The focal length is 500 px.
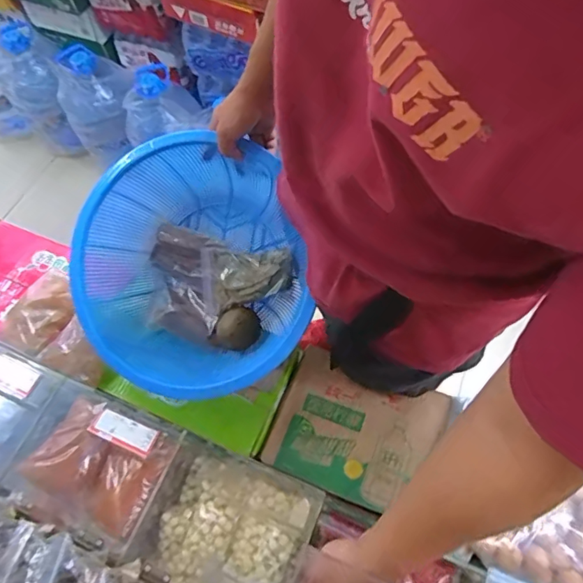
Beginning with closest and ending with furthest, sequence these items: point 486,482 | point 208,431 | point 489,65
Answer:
point 489,65, point 486,482, point 208,431

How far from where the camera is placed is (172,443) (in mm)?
692

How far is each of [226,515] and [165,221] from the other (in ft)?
1.370

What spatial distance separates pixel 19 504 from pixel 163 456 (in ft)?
0.591

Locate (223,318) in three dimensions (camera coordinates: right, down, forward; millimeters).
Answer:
(-96, 35, 734)

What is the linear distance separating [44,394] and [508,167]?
70.7 centimetres

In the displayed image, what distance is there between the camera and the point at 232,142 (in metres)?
0.633

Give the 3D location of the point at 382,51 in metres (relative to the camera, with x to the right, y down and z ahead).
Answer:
(0.042, -0.110, 0.219)

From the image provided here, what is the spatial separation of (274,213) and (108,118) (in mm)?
948

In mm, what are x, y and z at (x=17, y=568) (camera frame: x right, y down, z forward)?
(-273, 274, 545)

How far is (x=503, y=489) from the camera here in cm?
36.8

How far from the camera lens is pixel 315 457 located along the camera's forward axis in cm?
73.4

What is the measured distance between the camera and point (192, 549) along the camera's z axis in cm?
67.7

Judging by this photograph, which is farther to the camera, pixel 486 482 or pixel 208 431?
pixel 208 431

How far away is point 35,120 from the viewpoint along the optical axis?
1.631 metres

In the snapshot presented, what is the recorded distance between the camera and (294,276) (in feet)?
2.433

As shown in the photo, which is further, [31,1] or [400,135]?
[31,1]

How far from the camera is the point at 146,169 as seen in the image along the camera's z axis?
706 millimetres

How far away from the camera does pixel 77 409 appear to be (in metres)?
0.751

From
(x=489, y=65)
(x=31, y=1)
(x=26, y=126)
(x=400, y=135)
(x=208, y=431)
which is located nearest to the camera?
(x=489, y=65)

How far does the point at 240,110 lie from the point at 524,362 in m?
0.441

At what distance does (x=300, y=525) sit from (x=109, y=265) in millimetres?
435
